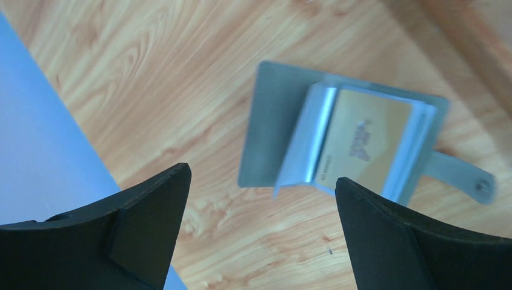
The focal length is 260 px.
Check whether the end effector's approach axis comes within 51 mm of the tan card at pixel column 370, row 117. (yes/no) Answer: No
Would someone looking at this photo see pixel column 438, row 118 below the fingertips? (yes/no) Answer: No
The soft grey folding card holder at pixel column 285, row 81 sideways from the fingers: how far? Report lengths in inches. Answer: Right by 0.8 in
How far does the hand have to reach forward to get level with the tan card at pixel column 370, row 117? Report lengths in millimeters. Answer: 69 mm
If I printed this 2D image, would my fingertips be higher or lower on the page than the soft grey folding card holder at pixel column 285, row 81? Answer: Lower
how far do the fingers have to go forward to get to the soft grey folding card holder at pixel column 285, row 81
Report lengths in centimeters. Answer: 10.6 cm
